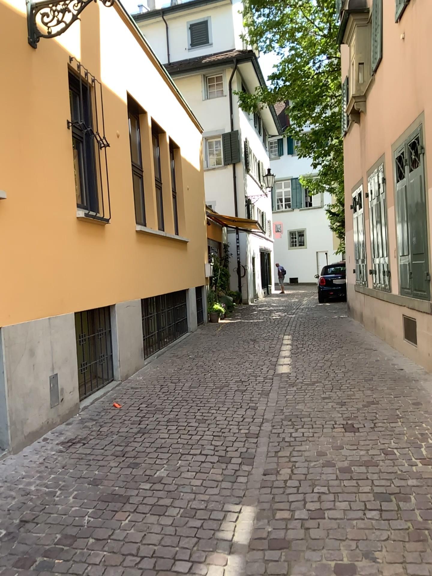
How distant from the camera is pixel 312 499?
9.65ft

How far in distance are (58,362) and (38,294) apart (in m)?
0.73

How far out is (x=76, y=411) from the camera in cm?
483

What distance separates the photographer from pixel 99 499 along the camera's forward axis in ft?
10.1

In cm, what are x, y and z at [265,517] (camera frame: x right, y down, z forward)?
(28, 135, 279)

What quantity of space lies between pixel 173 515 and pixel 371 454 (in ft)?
5.09

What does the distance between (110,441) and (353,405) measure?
7.65 ft

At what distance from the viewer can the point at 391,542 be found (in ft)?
8.05

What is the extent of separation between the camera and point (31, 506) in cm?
300

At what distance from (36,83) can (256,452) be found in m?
3.84

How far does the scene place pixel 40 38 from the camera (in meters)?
4.51

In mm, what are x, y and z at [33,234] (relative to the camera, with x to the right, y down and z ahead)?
(-1636, -467, 4281)

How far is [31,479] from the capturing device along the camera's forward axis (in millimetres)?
3371

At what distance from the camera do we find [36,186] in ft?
14.3

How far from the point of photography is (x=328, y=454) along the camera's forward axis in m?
3.59

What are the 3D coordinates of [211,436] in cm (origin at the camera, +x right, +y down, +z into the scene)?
(-5, 129, 413)
